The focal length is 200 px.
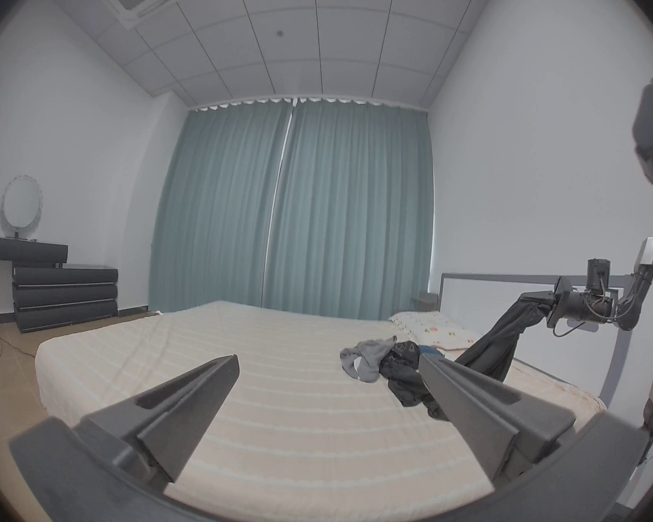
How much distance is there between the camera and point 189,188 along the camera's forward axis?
2060 millimetres

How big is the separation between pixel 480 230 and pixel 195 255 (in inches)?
106.93

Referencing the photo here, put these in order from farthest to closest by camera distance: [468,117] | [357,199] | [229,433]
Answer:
[357,199] → [468,117] → [229,433]

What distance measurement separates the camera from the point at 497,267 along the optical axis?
0.969 metres

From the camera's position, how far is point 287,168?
2023mm

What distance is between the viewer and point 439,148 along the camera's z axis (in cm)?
178.1

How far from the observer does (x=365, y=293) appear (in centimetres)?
193.8

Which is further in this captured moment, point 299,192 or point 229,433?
point 299,192

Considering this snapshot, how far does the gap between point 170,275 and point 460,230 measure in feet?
10.087

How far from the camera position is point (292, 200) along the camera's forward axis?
6.580ft

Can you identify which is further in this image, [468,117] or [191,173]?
[191,173]

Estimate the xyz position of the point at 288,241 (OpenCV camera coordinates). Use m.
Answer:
(-0.389, -0.197, 1.990)

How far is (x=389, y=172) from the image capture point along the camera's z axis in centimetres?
198.4

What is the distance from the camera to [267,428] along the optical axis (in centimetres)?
37.2

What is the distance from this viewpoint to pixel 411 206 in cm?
196.2

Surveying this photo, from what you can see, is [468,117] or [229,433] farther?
[468,117]

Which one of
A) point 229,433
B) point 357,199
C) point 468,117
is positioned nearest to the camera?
point 229,433

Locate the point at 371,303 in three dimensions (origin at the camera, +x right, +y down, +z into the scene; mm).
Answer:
(447, 429, 1931)

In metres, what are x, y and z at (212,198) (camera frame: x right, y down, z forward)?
(-1.316, -0.728, 2.041)

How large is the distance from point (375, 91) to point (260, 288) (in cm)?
260.4

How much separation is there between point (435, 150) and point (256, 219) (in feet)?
6.970

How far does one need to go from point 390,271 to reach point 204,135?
2869 millimetres

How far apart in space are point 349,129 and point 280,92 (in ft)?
3.363
